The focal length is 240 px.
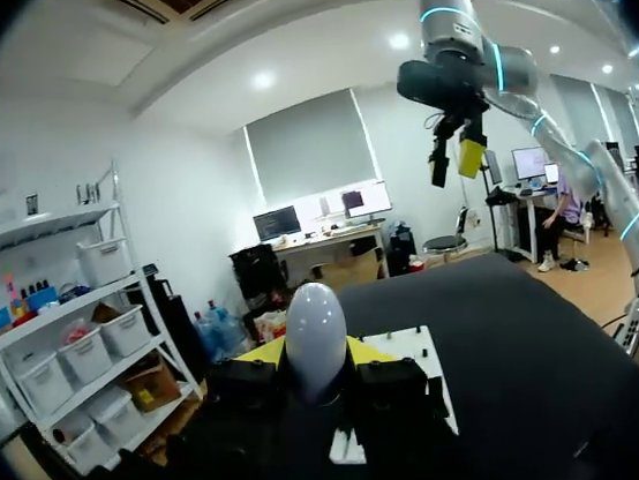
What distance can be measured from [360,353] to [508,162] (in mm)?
3277

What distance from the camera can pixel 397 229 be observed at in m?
2.542

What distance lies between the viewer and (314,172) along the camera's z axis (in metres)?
3.010

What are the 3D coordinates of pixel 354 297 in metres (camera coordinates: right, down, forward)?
(0.109, 0.176, 0.734)

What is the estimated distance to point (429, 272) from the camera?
73.6cm

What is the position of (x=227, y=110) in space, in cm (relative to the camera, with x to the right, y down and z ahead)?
(-108.2, -155.6, 245.4)

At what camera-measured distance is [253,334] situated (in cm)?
203.6

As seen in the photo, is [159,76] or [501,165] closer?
[159,76]

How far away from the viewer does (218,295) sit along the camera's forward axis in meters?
2.416

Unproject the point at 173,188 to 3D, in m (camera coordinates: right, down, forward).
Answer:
(-1.481, -0.534, 2.119)

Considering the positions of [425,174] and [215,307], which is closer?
[215,307]

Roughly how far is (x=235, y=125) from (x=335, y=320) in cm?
350.8

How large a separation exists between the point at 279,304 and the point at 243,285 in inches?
16.00

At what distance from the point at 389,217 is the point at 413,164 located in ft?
2.388

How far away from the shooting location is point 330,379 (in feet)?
0.279

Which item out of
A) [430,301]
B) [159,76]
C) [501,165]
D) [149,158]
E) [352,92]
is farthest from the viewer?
[352,92]

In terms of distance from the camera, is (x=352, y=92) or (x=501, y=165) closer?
(x=501, y=165)

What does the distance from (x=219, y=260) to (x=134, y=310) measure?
153.3 cm

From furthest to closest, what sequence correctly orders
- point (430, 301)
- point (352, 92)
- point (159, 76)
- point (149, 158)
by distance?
1. point (352, 92)
2. point (149, 158)
3. point (159, 76)
4. point (430, 301)

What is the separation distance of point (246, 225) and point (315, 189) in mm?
1054

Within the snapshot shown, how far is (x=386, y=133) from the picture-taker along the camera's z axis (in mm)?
2712

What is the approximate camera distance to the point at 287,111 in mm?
2948

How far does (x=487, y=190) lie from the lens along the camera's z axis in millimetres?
2059
